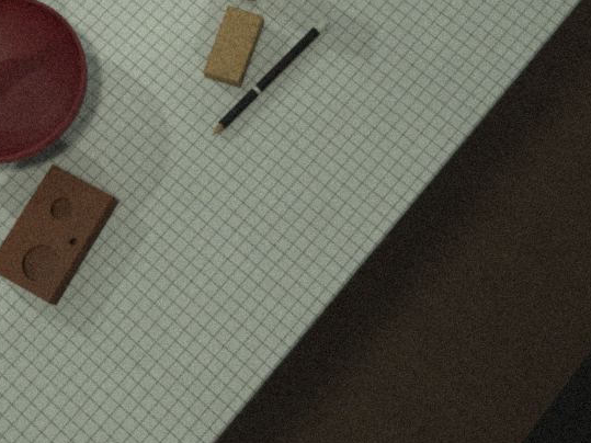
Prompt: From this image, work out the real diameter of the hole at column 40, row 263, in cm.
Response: 3 centimetres

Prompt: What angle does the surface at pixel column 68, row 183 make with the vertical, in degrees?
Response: 90°

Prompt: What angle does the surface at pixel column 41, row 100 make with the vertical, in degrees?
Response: 90°

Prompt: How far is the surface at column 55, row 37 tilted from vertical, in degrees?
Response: 48°

